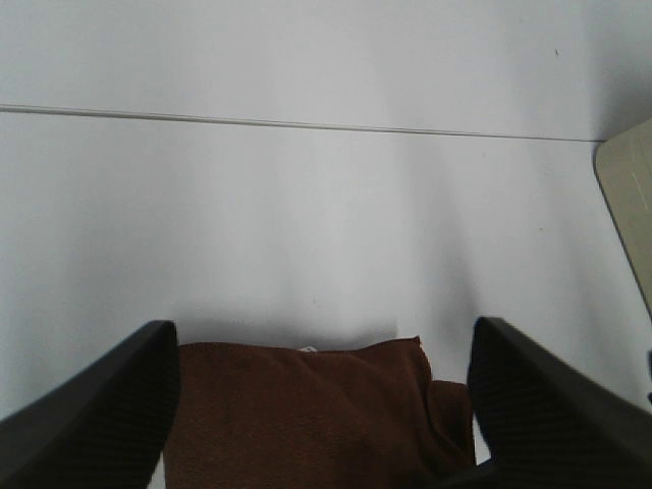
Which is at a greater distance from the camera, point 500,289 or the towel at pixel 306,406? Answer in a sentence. Of point 500,289 and the towel at pixel 306,406, the camera is farther from point 500,289.
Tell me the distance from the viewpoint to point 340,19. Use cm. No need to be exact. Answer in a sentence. Point 340,19 appears at a camera distance of 40cm.
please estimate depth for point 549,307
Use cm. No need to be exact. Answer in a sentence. Seen from the camera, point 549,307 lies at a depth of 43cm.
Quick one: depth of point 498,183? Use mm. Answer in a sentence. From the viewpoint of this photo, point 498,183 is 440mm away.
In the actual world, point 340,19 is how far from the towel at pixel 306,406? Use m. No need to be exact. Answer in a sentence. Measured in 3D, the distance from point 340,19 to the towel at pixel 306,406 is 0.29m.
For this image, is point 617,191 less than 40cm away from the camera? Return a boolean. False
